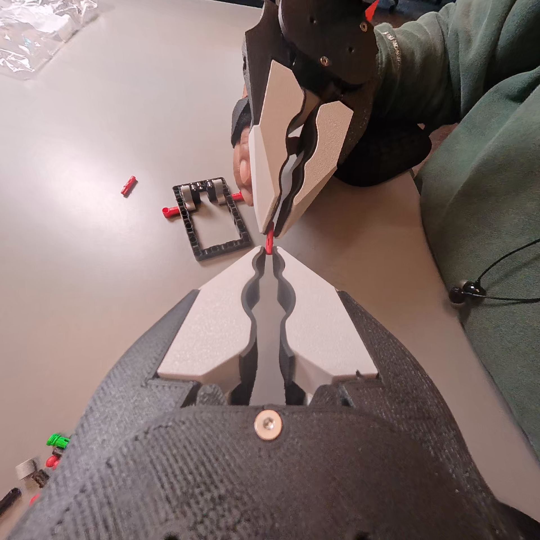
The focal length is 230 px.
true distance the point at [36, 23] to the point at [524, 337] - 647 mm
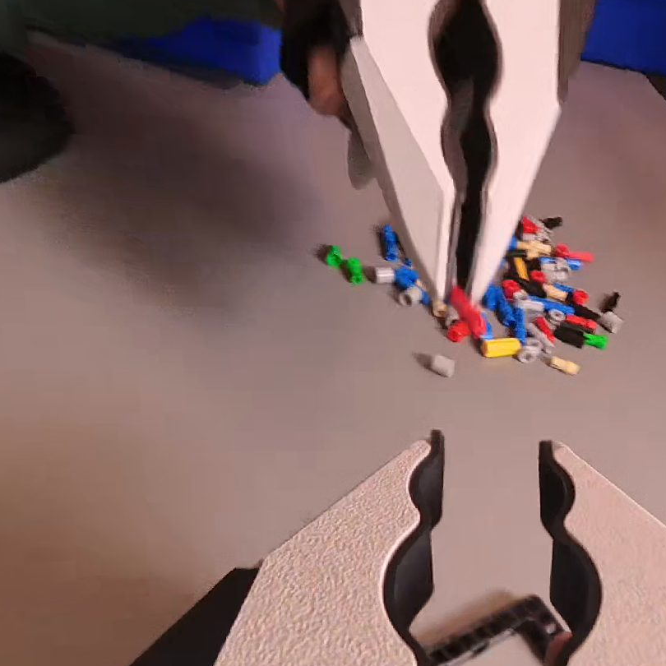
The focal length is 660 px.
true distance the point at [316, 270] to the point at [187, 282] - 55 mm
